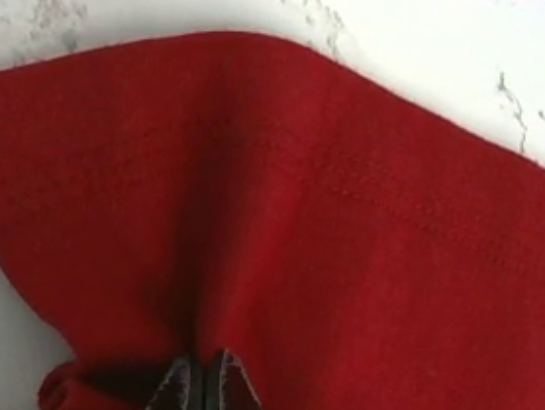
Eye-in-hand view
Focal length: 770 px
<question>please estimate depth for the surface at (38,291)
I need it in cm.</question>
<answer>13.1</answer>
<question>From this vantage point, how far off is the surface at (165,367)? I need it in cm.</question>
<answer>13.9</answer>
<question>Please tell me the depth of the surface at (100,250) as seen from the camera. I need it in cm.</question>
<answer>13.5</answer>
<question>Range to the surface at (106,336)? I need it in cm.</question>
<answer>13.5</answer>
<question>What's the camera's distance to the surface at (155,36)? I need it in cm.</question>
<answer>14.3</answer>
